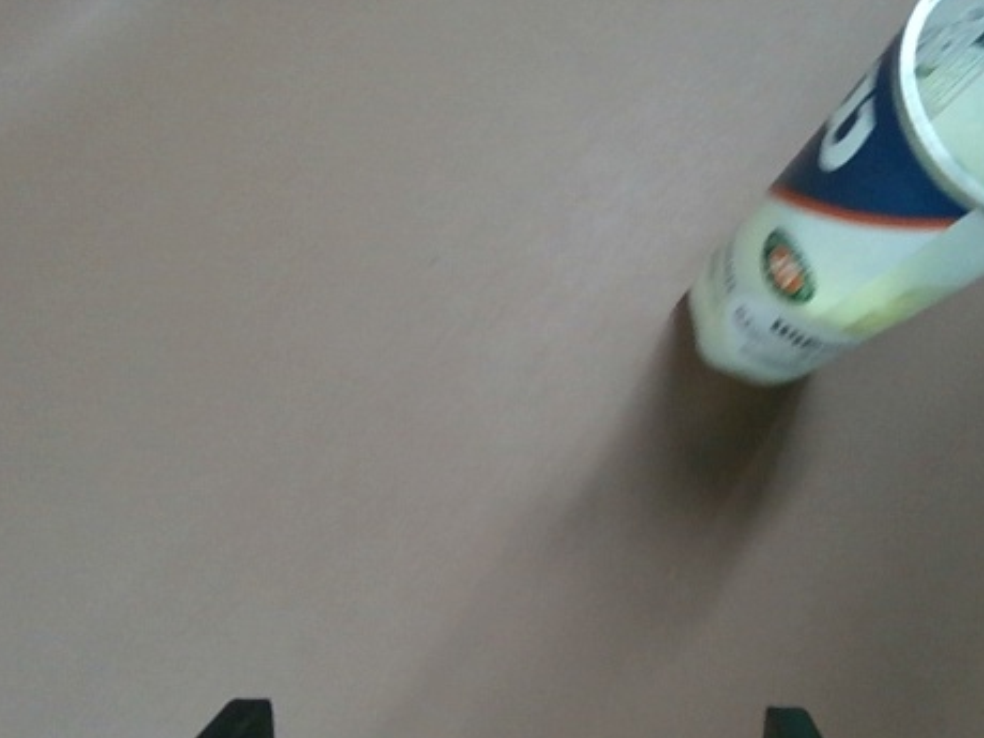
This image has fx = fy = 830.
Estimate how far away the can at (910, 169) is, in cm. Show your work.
Real size ≈ 6.8 cm
Edge pixels: (862, 78), (969, 280)
Size in the image = √((969 - 862)² + (280 - 78)²) = 229 px
Distance from the camera = focal length × real size / size in the image = 830 × 6.8 / 229 = 24.6 cm
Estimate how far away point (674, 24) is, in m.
0.439
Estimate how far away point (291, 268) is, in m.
0.390
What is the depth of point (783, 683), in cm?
39.5
